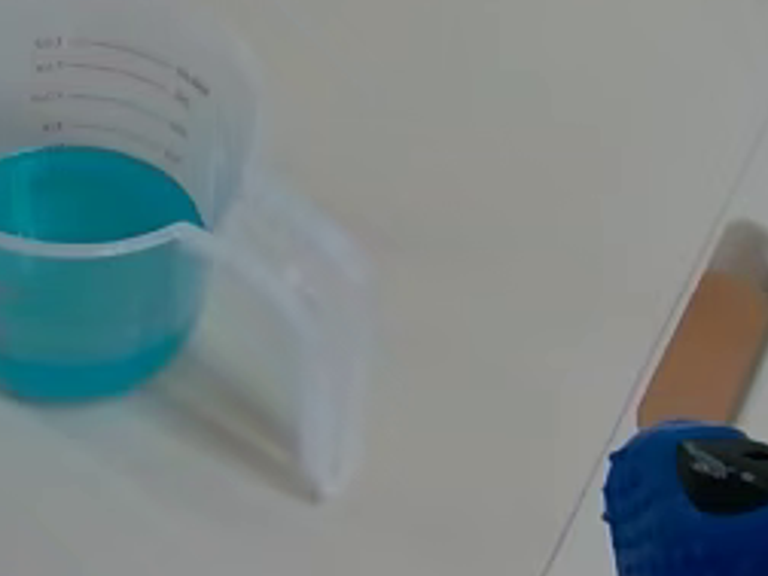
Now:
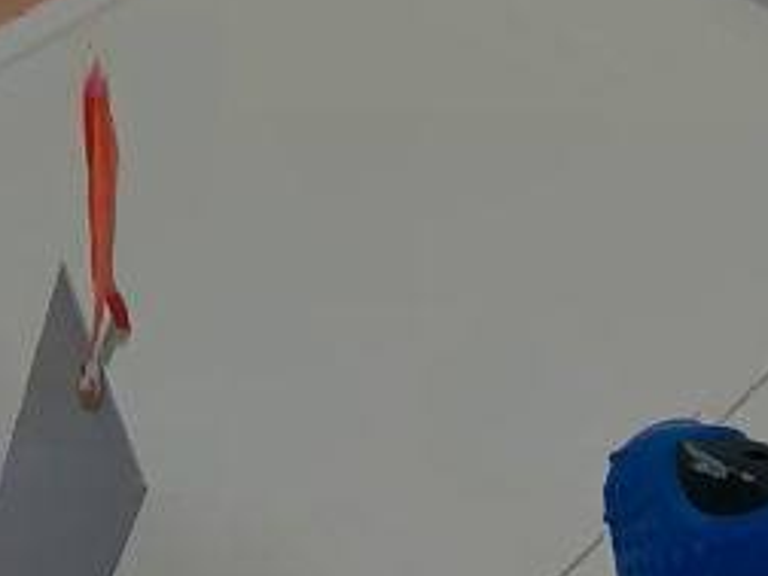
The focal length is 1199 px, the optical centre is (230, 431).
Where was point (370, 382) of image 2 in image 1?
out of view
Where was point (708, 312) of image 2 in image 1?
out of view
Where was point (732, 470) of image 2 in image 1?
on the gripper
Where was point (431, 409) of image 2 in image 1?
out of view
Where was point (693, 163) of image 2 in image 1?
out of view
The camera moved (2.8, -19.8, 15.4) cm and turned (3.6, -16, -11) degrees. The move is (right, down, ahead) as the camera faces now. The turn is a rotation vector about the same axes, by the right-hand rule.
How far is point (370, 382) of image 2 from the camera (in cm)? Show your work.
Same point in image 1: out of view, so can't triangulate
Depth by eye ≈ 33.8 cm
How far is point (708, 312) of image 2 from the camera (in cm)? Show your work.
Same point in image 1: out of view, so can't triangulate
Depth by eye ≈ 34.4 cm
